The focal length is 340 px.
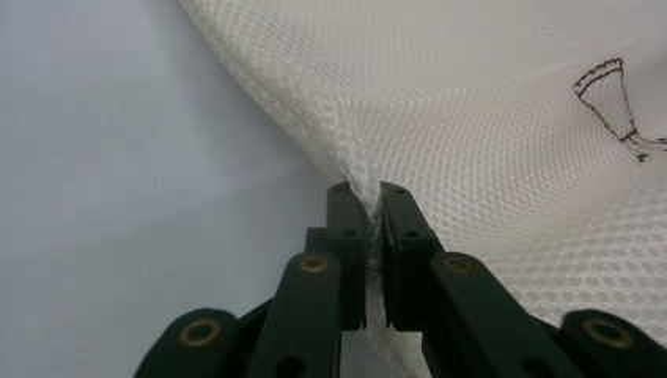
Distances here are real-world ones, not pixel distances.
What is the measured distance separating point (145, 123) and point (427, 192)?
11.3cm

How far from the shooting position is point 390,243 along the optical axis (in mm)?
79

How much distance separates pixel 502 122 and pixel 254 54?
128mm

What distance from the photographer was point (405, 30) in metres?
0.191

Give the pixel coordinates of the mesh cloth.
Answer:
(504, 140)

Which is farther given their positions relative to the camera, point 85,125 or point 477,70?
point 477,70

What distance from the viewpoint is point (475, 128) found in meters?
0.168

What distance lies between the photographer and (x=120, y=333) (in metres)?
0.102

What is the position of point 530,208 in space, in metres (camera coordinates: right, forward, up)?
(0.091, 0.157, -0.009)

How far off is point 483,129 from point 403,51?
59mm

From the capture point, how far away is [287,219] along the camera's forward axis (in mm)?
130

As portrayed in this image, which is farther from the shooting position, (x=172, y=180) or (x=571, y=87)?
(x=571, y=87)

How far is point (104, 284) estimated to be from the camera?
106 millimetres

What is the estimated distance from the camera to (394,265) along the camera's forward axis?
0.250ft

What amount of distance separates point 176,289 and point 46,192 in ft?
0.171

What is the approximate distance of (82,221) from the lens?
4.38 inches

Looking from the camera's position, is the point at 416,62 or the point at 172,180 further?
the point at 416,62

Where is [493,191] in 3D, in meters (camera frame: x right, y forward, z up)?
(0.072, 0.155, -0.001)
